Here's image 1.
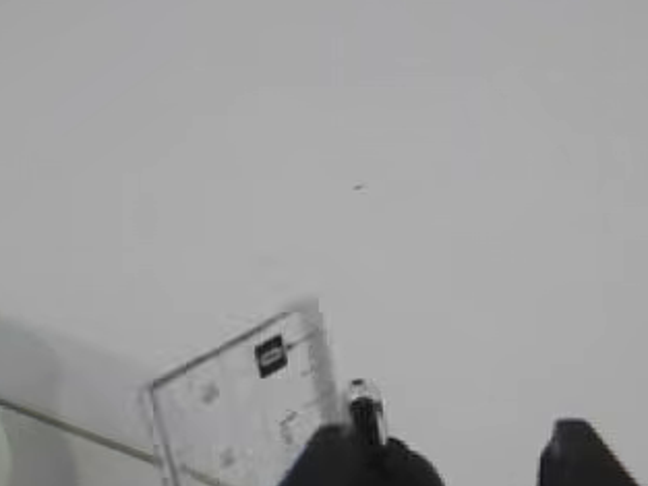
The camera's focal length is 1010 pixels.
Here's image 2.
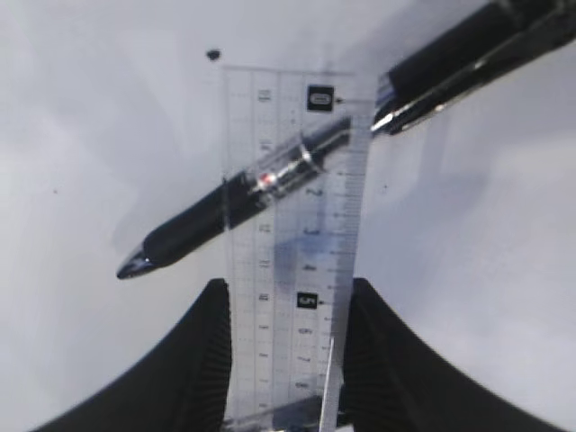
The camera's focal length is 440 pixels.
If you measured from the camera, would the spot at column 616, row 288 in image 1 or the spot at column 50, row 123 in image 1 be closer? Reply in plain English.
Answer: The spot at column 616, row 288 in image 1, I think.
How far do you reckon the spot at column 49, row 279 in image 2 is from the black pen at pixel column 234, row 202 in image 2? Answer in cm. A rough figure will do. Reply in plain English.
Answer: About 8 centimetres.
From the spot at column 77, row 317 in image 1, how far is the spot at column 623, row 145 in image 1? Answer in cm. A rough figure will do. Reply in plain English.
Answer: That's roughly 25 centimetres.
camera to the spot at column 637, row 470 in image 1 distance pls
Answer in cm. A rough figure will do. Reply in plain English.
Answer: Somewhere near 31 centimetres.
